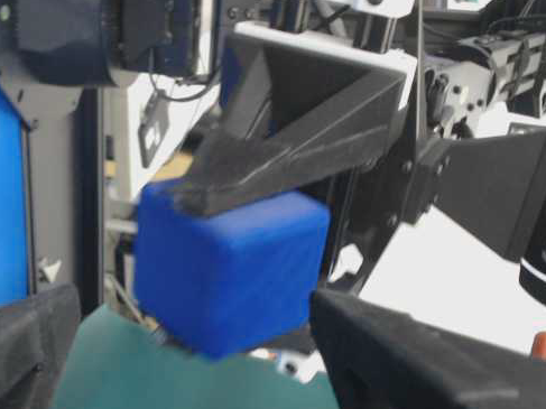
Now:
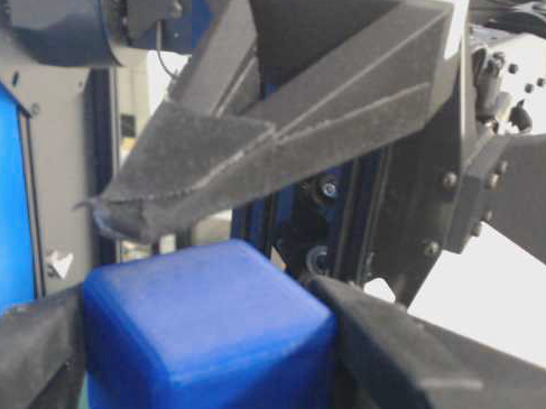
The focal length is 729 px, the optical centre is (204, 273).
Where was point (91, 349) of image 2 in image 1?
moved
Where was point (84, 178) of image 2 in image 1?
[72, 191]
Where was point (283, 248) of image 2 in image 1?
hidden
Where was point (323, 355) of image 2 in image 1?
moved
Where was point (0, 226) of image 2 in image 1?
[0, 230]
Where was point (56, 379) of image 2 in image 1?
on the gripper
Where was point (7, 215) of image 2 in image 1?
[6, 220]
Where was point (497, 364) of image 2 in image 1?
on the gripper
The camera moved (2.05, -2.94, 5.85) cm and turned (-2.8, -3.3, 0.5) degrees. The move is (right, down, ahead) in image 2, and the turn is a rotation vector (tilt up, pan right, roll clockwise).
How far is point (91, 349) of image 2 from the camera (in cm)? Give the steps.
Same point in image 1: it moved, so can't triangulate
Depth ≈ 14.4 cm
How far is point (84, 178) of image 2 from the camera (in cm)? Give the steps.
Same point in image 1: (72, 191)
Lens distortion: small
With the camera's turn undone = (72, 191) rotated by (2.8, 3.3, -0.5) degrees = (113, 157)
Parallax in x = 113 - 84 = 29 px
Pixels from centre = 113 - 204 = -91 px
Depth = (focal length · move right - pixels from centre · move ahead) / parallax = (729 · 2.05 - (-91) · 5.85) / 29 = (1494.45 - (-532.35)) / 29 = 2026.8 / 29 = 69.9 cm
